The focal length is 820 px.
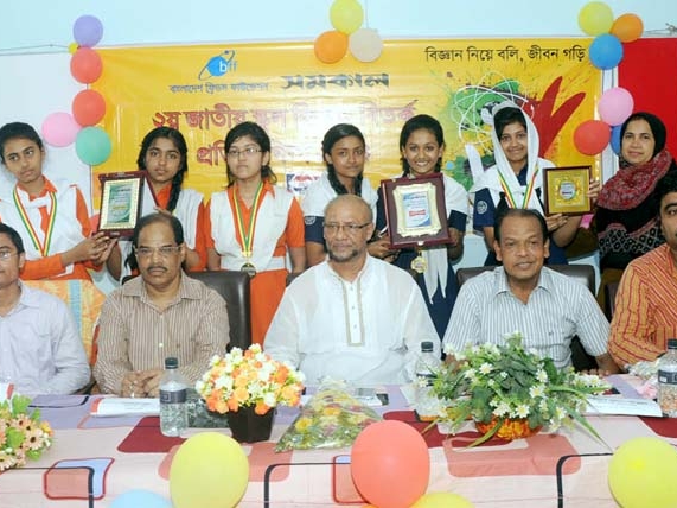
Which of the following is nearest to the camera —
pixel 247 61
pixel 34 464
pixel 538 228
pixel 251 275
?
pixel 34 464

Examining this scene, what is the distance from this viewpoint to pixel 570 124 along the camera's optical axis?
5428mm

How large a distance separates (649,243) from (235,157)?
222cm

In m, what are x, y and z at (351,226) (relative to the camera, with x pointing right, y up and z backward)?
(0.05, 0.12, -3.42)

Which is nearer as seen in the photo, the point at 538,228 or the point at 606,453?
the point at 606,453

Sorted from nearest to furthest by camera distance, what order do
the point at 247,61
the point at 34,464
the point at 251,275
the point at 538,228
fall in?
the point at 34,464 → the point at 538,228 → the point at 251,275 → the point at 247,61

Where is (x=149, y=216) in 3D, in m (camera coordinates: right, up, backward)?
(-0.79, 0.16, -3.38)

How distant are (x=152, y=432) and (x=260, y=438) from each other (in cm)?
34

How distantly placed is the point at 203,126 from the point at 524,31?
217 centimetres

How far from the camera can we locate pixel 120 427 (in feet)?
7.97

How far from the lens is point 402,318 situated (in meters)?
3.44

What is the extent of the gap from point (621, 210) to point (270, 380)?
286 cm

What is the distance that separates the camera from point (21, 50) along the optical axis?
528 cm

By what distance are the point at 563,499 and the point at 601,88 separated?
384 centimetres

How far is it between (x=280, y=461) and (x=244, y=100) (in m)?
3.55

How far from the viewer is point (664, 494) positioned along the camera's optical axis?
2.02 metres

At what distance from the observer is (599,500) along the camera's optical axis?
7.06 ft

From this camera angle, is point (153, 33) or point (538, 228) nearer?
point (538, 228)

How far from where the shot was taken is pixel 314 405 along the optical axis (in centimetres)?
243

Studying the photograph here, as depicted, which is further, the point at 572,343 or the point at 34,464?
the point at 572,343

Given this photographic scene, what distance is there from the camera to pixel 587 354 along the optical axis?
365 cm

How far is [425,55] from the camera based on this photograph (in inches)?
210

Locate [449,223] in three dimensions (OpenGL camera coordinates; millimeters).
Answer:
(623, 170, -4663)
